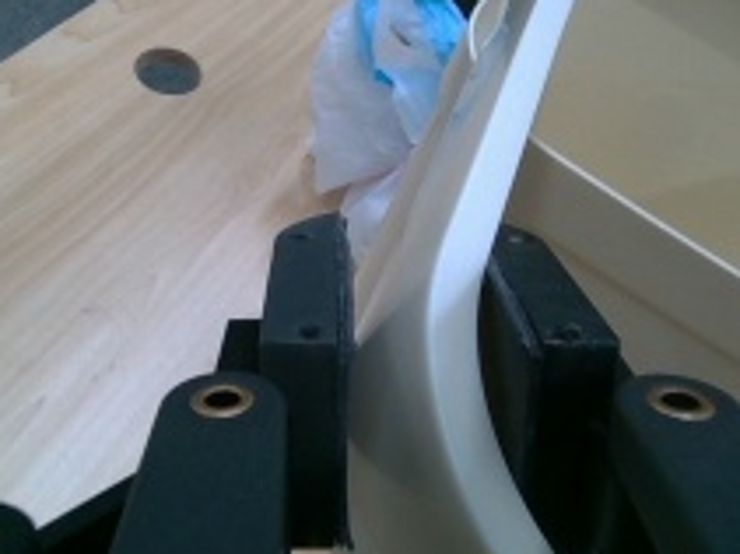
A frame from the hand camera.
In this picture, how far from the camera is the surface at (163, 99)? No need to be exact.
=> ~535 mm
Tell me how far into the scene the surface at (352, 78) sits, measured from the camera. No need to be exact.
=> ~464 mm
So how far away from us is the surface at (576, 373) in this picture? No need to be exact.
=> ~77 mm
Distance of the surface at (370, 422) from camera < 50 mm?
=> no
